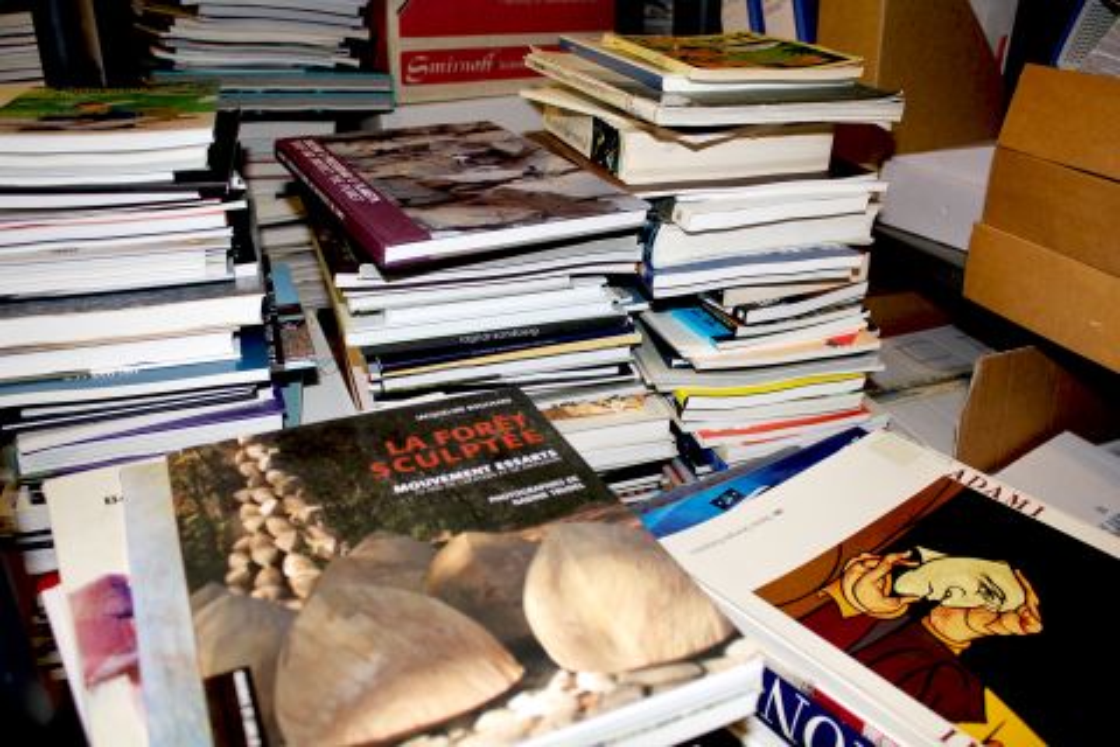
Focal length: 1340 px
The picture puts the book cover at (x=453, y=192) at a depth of 106.5 cm.
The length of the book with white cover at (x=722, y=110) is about 30.2 cm.
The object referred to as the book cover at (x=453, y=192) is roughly 29.3 cm long.
